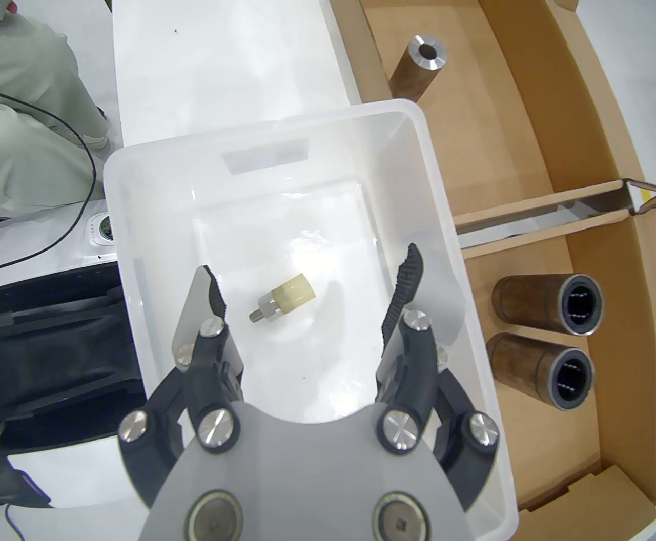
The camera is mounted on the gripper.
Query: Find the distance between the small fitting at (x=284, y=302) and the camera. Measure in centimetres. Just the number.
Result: 21.1
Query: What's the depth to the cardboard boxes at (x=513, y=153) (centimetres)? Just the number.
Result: 26.8
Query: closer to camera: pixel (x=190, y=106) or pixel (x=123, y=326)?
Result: pixel (x=190, y=106)
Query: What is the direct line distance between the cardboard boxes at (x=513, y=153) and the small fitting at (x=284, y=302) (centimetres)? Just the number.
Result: 30.3
